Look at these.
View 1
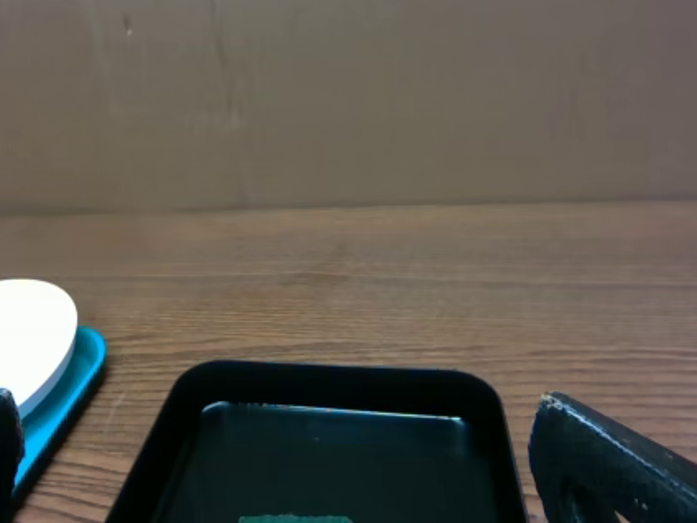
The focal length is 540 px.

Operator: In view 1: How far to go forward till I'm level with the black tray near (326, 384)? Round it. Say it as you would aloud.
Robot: Seven inches.
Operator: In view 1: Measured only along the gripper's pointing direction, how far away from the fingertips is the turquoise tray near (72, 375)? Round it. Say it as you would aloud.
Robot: Nine inches.
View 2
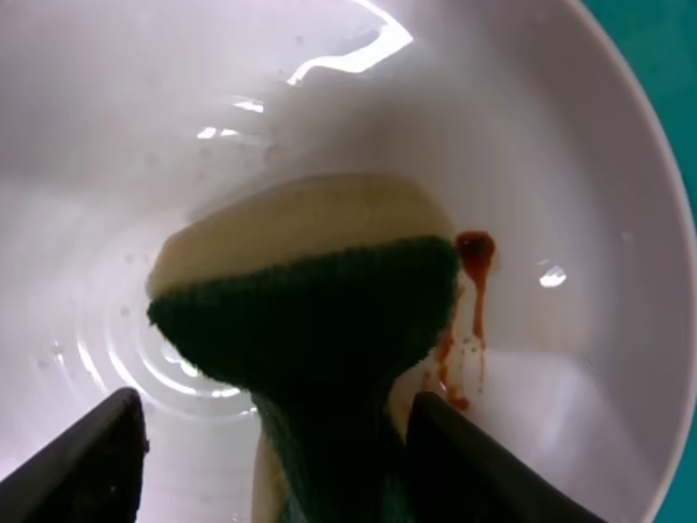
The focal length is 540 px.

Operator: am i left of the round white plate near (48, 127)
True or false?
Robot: False.
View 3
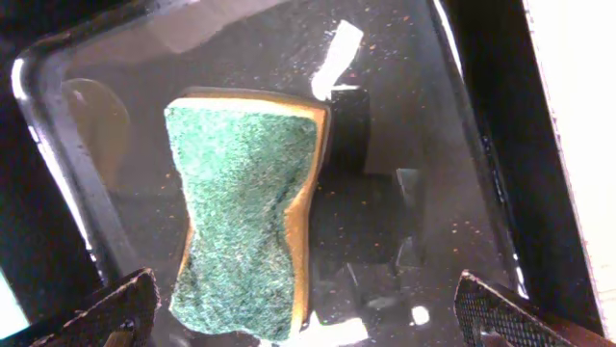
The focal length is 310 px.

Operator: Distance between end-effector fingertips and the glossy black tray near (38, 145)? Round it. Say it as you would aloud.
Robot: Five inches.
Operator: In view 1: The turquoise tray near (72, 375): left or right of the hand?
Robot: Left.
